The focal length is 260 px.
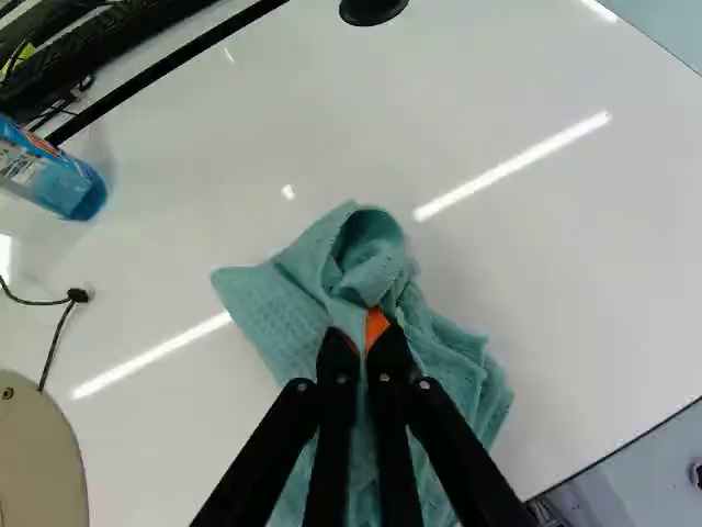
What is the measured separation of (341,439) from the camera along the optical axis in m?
0.100

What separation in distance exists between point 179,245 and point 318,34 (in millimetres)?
310

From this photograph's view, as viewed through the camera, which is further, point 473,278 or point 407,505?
point 473,278

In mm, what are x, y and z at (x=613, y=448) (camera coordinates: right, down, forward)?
(164, 114, 164)

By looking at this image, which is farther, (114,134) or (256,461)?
(114,134)

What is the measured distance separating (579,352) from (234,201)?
1.088 feet

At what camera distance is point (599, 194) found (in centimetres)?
21.1

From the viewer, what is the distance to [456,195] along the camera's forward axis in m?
0.234

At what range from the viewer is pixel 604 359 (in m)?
0.178

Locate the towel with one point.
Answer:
[312,281]

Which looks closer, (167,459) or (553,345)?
(553,345)

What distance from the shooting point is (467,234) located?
0.729 ft

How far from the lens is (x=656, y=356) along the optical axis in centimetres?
17.3

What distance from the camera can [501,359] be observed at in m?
0.191

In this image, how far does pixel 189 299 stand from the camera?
9.97 inches

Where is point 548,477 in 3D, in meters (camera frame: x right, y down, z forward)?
(0.122, 0.133, 0.167)

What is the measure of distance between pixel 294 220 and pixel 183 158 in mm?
176

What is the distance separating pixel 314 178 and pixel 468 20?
25.5 centimetres
